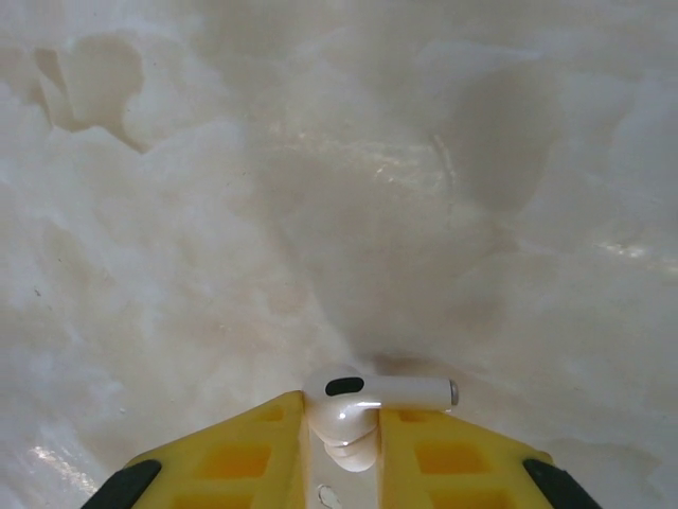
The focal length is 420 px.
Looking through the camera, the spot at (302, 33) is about three inches away.
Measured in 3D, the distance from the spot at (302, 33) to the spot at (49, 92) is three inches.
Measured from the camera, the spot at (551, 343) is three inches away.
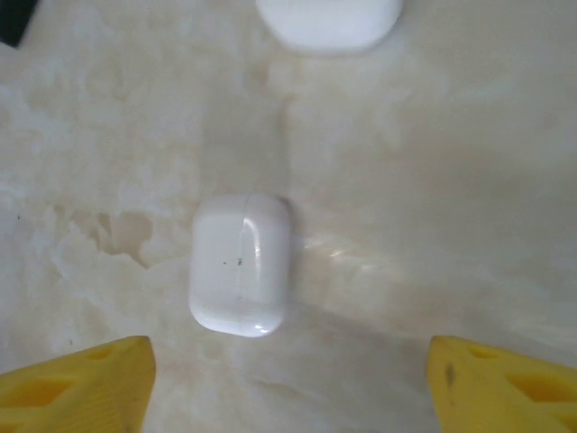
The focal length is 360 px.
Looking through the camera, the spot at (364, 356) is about six inches away.
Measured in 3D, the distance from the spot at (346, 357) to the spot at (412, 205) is three inches.
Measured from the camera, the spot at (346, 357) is six inches away.
